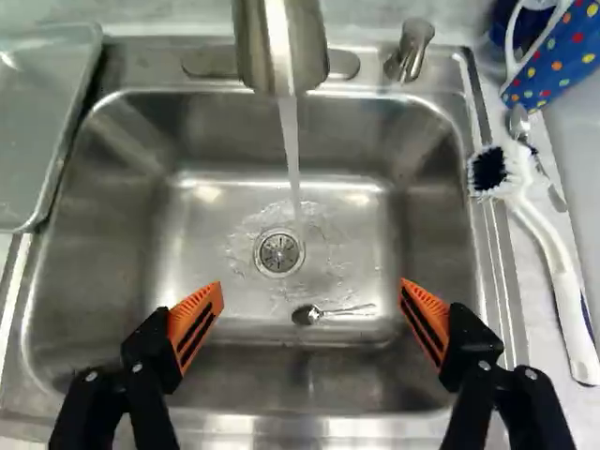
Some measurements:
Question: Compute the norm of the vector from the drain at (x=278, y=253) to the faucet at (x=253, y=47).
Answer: about 40.5 centimeters

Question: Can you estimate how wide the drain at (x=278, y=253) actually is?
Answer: about 9.9 centimeters

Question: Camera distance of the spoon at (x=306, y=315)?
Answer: about 46.2 centimeters

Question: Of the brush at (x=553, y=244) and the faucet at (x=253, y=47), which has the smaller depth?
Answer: the faucet

